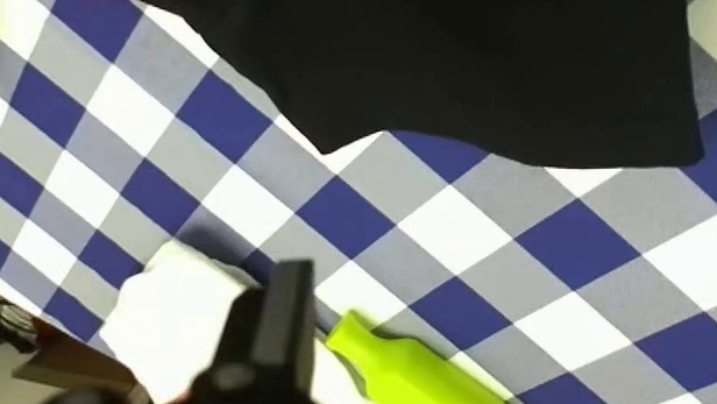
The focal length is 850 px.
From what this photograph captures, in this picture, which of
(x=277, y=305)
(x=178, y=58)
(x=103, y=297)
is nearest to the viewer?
(x=277, y=305)

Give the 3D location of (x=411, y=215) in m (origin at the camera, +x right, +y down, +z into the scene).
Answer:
(0.027, 0.007, 0.431)

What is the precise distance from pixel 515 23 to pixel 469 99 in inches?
1.68

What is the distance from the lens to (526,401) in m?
0.483

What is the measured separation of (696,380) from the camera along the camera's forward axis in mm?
421

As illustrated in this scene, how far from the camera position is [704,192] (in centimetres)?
35.4

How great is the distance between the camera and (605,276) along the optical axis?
0.404 meters

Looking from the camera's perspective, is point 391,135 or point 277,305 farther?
point 391,135

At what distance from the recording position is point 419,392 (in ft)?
1.544

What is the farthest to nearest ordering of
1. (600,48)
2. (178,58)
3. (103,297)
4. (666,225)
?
(103,297), (178,58), (666,225), (600,48)

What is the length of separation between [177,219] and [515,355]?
0.210 m

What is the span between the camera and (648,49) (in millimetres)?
298

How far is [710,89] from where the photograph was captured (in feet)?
1.064

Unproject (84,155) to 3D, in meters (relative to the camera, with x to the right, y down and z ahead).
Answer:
(-0.160, -0.027, 0.505)

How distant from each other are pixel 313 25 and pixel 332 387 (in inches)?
10.01

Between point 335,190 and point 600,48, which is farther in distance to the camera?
point 335,190

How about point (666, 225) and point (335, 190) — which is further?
point (335, 190)

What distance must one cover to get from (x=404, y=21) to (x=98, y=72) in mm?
197

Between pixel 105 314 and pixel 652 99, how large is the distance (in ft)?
1.411

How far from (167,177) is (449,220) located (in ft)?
0.553

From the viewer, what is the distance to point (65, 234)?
566mm

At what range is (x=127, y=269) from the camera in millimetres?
563

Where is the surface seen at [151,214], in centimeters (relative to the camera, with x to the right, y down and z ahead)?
(-12.3, 0.8, 51.5)
